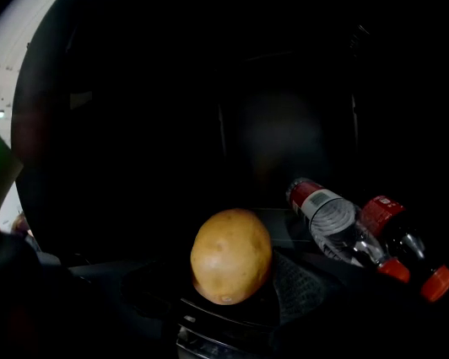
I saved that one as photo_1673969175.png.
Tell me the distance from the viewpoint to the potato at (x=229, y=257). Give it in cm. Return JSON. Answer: {"answer_cm": 7.1}
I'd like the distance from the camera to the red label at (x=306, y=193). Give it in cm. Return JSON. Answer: {"answer_cm": 18.1}
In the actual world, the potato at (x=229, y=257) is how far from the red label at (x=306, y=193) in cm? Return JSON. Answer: {"answer_cm": 17.1}
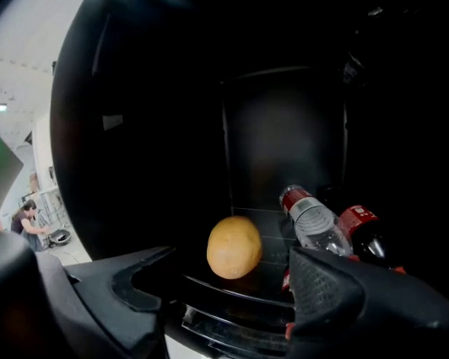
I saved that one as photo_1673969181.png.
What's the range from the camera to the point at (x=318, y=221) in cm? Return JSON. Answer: {"answer_cm": 15.6}
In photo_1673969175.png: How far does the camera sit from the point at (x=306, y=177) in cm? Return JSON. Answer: {"answer_cm": 24.2}
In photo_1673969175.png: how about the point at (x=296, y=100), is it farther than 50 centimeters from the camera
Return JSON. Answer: {"answer": false}
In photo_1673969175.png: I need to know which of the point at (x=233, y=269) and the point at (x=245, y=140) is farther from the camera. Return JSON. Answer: {"answer": "point at (x=245, y=140)"}
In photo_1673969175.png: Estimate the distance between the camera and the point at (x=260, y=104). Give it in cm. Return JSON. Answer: {"answer_cm": 24.8}
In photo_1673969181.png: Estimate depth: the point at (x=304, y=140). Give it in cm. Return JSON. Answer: {"answer_cm": 25.4}
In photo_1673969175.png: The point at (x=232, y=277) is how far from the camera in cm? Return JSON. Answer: {"answer_cm": 6.7}
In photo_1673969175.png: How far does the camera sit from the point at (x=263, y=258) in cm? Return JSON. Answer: {"answer_cm": 7.6}
